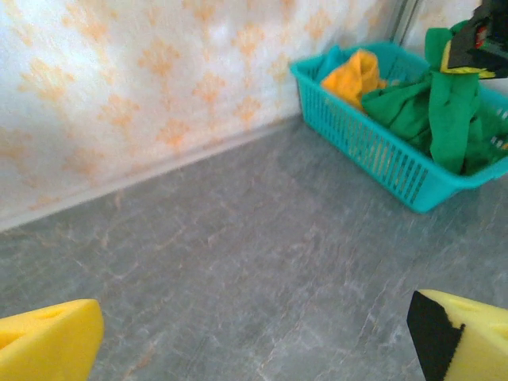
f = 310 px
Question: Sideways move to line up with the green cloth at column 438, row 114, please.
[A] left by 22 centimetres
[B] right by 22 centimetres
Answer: [B]

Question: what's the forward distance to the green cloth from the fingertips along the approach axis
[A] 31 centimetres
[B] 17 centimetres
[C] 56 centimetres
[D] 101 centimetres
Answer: [A]

